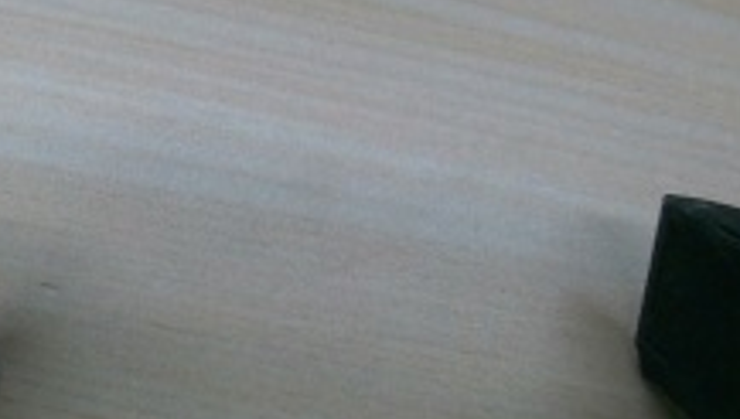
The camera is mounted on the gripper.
Question: How far away from the viewer does the spot at pixel column 114, row 11 sit, in cm? Round it.
Answer: ~12 cm

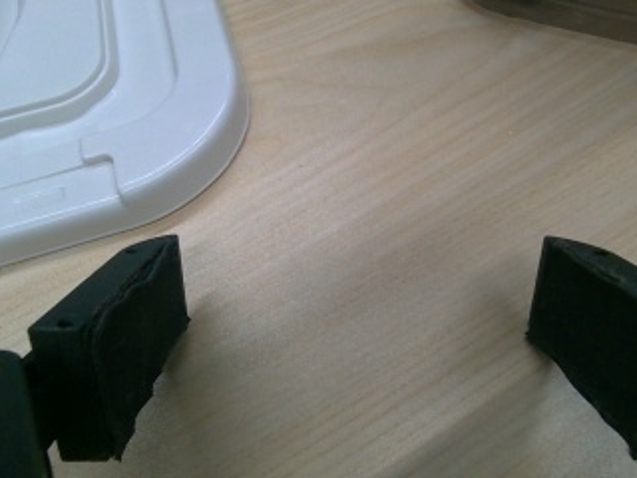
Question: How far away from the viewer does the spot at pixel column 349, row 411 sit, in cm? Round it.
Answer: ~9 cm

